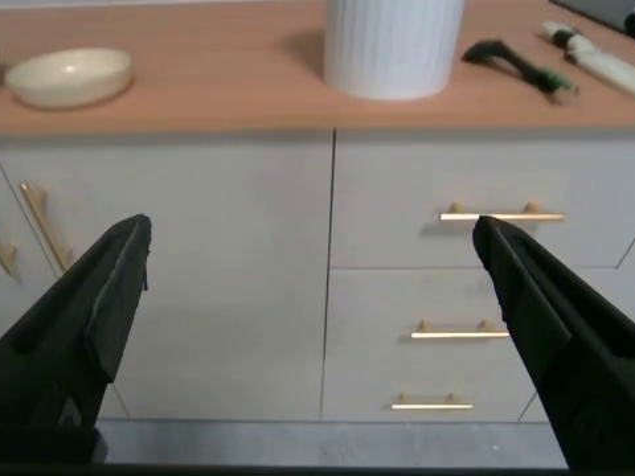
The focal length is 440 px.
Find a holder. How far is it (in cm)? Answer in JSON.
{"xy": [392, 45], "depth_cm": 40.9}
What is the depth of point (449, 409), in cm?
80.0
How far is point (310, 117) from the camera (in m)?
0.430
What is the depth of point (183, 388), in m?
0.795
